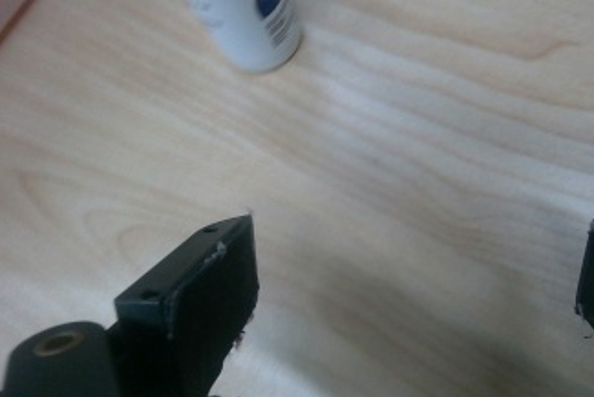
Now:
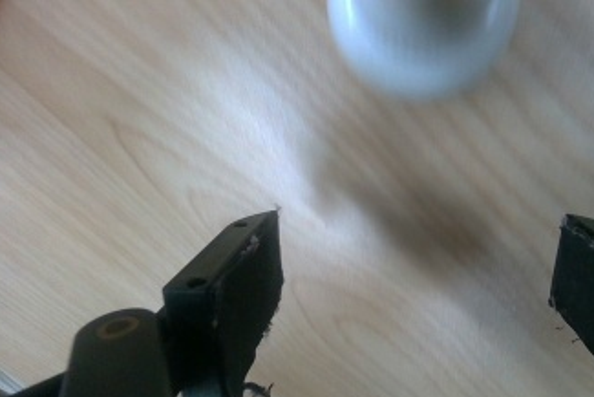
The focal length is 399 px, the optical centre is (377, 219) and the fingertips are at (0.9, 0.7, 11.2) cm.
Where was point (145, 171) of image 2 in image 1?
[44, 208]
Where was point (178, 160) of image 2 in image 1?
[80, 191]
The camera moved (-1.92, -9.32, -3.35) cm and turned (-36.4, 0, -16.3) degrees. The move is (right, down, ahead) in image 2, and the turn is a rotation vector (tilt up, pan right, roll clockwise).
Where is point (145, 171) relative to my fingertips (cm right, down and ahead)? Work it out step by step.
Same point in image 1: (44, 208)
Lens distortion: small
Corrected for the turn = (44, 208) rotated by (36.4, 0, 16.3) degrees = (-17, -240)
Shift in y = -240 − 171 = -411 px
Pixels from centre = -240 − 219 = -459 px
Depth = (focal length × move down − pixels from centre × move ahead) ÷ shift = (399 × (-9.32) − (-459) × (-3.35)) ÷ (-411) = (-3718.68 − 1537.65) ÷ (-411) = -5256.33 ÷ (-411) = 12.8 cm
Right of the camera = (x − centre x) × depth ÷ focal length = (145 − 377) × 12.8 ÷ 399 = -7.4 cm
Down from the camera = (y − centre y) × depth ÷ focal length = (171 − 219) × 12.8 ÷ 399 = -1.5 cm
From the fingertips = (right, down, depth) − fingertips = (-7.4, -1.5, 12.8) − (0.9, 0.7, 11.2) = (-8.3, -2.2, 1.6) cm
Between the fingers? no
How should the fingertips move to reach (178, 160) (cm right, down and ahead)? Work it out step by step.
Same point in image 1: (80, 191)
Lens distortion: small
Corrected for the turn = (80, 191) rotated by (36.4, 0, 16.3) degrees = (29, -256)
Shift in y = -256 − 160 = -416 px
Pixels from centre = -256 − 219 = -475 px
Depth = (focal length × move down − pixels from centre × move ahead) ÷ shift = (399 × (-9.32) − (-475) × (-3.35)) ÷ (-416) = (-3718.68 − 1591.25) ÷ (-416) = -5309.93 ÷ (-416) = 12.8 cm
Right of the camera = (x − centre x) × depth ÷ focal length = (178 − 377) × 12.8 ÷ 399 = -6.4 cm
Down from the camera = (y − centre y) × depth ÷ focal length = (160 − 219) × 12.8 ÷ 399 = -1.9 cm
From the fingertips = (right, down, depth) − fingertips = (-6.4, -1.9, 12.8) − (0.9, 0.7, 11.2) = (-7.3, -2.6, 1.6) cm
Between the fingers? no
